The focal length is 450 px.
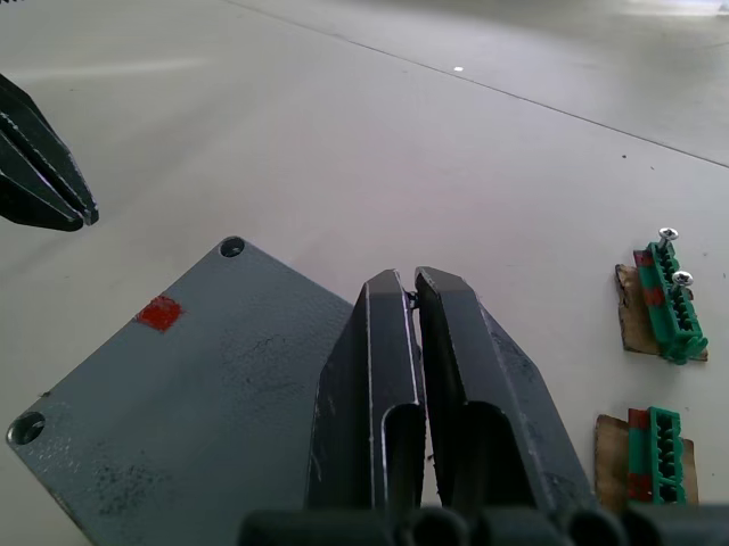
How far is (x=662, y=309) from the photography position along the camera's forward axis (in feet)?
0.52

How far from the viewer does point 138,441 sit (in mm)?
103

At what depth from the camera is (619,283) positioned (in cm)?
17.4

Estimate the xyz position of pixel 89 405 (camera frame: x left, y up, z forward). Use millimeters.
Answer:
(68, -33, 109)

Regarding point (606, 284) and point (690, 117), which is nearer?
point (606, 284)

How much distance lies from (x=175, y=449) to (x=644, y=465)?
4.99 inches

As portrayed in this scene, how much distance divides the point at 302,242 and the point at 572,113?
0.17 metres

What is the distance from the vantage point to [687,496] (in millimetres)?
126

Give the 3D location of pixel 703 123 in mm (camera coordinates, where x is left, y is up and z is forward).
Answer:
(-182, 79, 236)

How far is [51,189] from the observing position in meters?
0.13

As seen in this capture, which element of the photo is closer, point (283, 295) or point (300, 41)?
point (283, 295)

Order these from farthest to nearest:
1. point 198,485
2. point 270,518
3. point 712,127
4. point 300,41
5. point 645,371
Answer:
1. point 300,41
2. point 712,127
3. point 645,371
4. point 198,485
5. point 270,518

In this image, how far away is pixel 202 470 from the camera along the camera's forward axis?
10.0 cm

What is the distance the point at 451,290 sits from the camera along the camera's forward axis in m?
0.08

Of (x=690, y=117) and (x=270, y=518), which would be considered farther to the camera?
(x=690, y=117)

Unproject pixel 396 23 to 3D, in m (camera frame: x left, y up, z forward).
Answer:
(-0.024, 0.185, 0.331)

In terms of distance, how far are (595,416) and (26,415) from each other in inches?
6.34

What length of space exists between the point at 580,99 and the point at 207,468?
26.8 cm

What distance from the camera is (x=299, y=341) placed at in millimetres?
111

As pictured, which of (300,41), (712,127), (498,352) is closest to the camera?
(498,352)

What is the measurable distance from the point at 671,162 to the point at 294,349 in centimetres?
21.3

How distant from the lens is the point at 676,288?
0.16 meters

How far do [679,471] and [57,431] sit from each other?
0.16 metres
